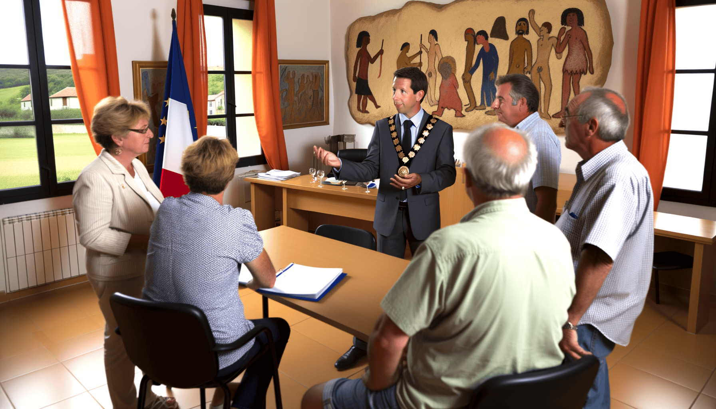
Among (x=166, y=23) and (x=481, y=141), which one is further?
(x=166, y=23)

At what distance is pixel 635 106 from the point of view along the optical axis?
395 centimetres

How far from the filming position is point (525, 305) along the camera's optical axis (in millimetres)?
1184

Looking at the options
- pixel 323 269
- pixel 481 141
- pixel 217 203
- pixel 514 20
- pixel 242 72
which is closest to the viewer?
pixel 481 141

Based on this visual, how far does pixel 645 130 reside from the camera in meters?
3.82

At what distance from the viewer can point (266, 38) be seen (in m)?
5.16

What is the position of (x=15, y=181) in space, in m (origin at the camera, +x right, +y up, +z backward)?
(-4.05, 0.27, -5.77)

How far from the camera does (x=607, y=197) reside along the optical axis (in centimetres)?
156

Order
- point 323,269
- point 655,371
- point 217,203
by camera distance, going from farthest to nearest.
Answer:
point 655,371, point 323,269, point 217,203

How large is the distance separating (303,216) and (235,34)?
2.14 m

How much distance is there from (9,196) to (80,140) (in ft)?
2.22

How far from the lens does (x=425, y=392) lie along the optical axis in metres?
1.28

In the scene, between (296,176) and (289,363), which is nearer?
(289,363)

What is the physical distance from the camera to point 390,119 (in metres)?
3.04

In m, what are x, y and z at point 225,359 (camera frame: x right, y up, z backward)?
(-0.50, -0.58, -1.83)

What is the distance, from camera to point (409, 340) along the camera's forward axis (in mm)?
1412

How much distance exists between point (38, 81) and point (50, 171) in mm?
717

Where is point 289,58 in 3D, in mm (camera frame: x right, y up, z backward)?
(-798, 1690, -5637)

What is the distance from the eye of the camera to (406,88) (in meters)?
2.81

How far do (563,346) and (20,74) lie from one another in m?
4.22

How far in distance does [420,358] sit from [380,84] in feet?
15.5

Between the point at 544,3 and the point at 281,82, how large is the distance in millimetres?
2820
